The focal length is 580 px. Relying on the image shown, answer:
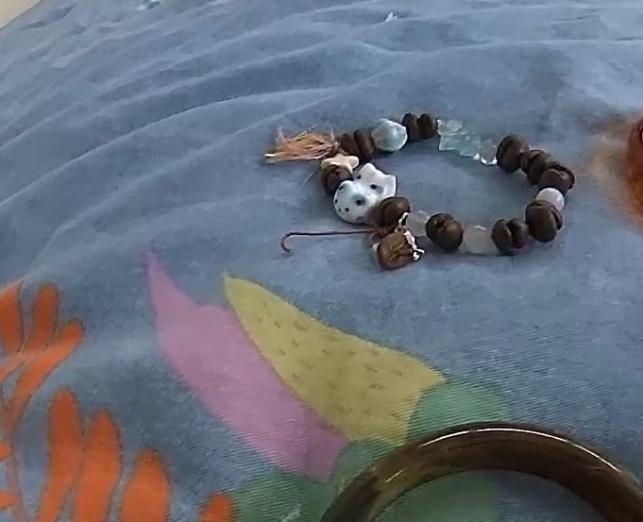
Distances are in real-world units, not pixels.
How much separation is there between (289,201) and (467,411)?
0.279ft

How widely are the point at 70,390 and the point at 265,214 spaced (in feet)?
0.237

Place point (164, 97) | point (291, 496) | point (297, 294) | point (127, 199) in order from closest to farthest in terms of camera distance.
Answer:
point (291, 496) < point (297, 294) < point (127, 199) < point (164, 97)

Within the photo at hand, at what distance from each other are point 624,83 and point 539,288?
0.389 feet

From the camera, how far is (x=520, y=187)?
0.163 m

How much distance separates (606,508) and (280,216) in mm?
115

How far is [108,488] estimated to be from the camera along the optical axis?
0.396 feet

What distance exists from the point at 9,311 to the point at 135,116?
9.8cm

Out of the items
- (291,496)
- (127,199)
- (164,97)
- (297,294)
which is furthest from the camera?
(164,97)

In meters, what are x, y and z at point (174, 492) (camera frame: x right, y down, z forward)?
(-0.034, 0.047, 0.116)

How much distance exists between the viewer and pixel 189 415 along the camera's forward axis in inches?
5.06

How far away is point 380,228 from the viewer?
0.158m

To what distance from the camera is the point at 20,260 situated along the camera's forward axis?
18.6 centimetres

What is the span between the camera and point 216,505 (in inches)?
4.41

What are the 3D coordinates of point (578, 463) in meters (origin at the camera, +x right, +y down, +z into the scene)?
(0.049, 0.038, 0.098)

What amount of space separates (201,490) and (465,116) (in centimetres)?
14.3

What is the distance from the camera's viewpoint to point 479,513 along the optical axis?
10.0 cm

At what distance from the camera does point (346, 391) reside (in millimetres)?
124

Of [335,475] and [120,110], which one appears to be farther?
[120,110]

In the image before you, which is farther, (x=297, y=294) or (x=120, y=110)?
(x=120, y=110)

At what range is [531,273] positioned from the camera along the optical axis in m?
0.139

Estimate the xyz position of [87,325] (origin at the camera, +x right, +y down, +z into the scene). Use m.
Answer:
(-0.068, 0.014, 0.157)

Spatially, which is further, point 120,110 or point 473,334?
point 120,110
